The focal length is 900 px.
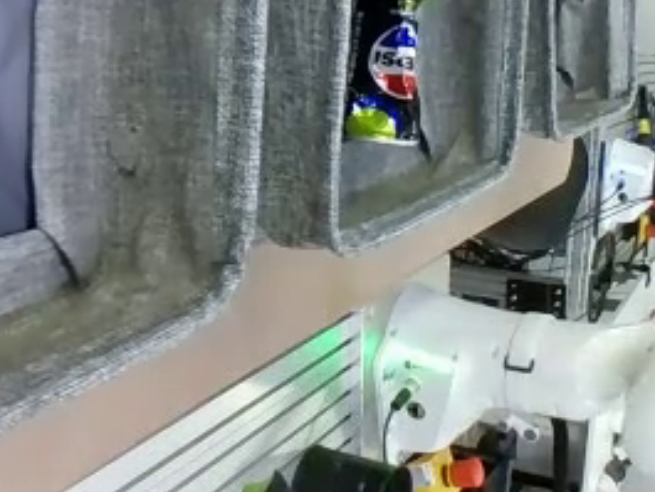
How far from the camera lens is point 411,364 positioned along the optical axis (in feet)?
3.221

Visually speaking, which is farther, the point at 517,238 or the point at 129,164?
the point at 517,238

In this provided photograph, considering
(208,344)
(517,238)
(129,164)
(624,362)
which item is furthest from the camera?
(517,238)

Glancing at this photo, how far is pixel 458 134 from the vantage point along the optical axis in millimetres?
664

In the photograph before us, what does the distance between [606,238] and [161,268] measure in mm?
1894

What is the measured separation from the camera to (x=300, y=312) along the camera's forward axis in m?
0.570

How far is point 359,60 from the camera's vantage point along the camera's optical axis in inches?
20.19

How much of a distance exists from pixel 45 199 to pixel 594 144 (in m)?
1.743

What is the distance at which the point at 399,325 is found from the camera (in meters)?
1.001

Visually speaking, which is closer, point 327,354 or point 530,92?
point 530,92

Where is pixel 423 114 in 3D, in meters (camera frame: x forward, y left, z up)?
(0.656, -0.070, 0.097)

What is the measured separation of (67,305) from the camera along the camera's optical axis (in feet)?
1.159

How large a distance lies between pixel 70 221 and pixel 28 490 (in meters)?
0.118

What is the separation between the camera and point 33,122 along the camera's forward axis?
345 millimetres

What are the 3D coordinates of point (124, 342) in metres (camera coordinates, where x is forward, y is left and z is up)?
(0.304, 0.071, -0.033)

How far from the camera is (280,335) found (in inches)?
21.65

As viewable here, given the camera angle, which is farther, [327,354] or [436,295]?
[436,295]

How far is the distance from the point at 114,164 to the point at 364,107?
18.4 centimetres

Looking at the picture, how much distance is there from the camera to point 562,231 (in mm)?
1662

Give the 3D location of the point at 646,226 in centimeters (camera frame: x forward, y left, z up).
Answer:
(237.2, -88.0, 5.7)

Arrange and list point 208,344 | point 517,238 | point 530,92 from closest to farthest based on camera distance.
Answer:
point 208,344 < point 530,92 < point 517,238

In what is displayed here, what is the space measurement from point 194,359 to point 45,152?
0.530ft

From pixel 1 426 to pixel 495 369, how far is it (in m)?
0.760
